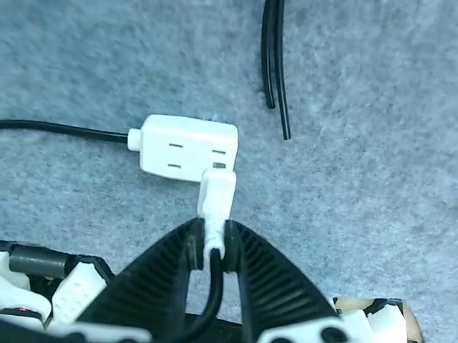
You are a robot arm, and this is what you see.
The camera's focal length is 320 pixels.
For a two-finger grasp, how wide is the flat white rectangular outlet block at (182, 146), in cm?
3.4 cm or so.
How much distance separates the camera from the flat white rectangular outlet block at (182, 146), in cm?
16.6 cm from the camera.
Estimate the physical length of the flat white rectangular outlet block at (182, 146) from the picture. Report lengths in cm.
It's 5.8 cm long.
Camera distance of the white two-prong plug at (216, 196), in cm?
About 13.9 cm from the camera.
